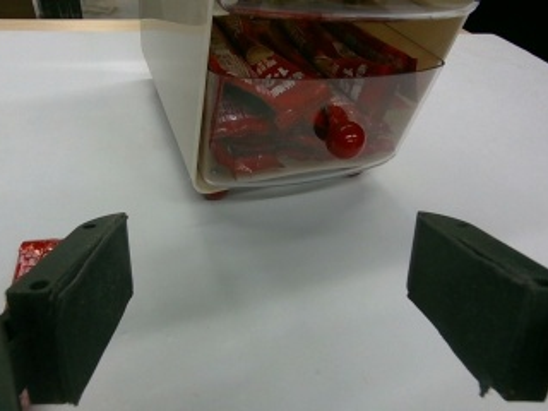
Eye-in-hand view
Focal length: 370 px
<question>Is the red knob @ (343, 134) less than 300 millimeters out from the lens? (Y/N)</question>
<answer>Y</answer>
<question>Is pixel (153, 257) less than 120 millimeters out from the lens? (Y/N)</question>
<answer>N</answer>
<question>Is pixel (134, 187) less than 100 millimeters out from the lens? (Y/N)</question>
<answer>N</answer>
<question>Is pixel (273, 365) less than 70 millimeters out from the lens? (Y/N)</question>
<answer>N</answer>
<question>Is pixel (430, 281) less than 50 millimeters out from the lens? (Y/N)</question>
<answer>N</answer>
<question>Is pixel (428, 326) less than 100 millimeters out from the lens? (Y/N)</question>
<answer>N</answer>
